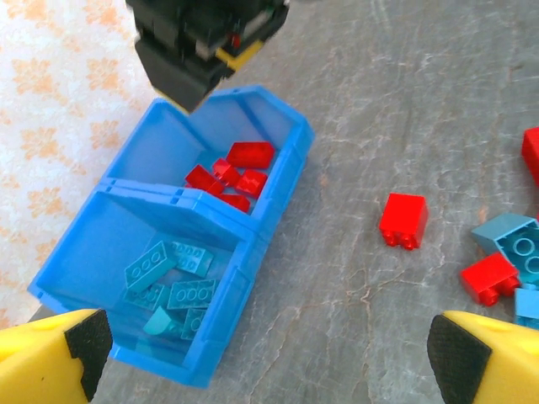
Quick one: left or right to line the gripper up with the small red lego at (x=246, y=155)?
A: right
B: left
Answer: B
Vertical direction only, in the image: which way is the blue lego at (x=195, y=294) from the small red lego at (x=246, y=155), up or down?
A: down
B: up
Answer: A
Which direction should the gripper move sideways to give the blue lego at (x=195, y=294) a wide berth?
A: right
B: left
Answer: A
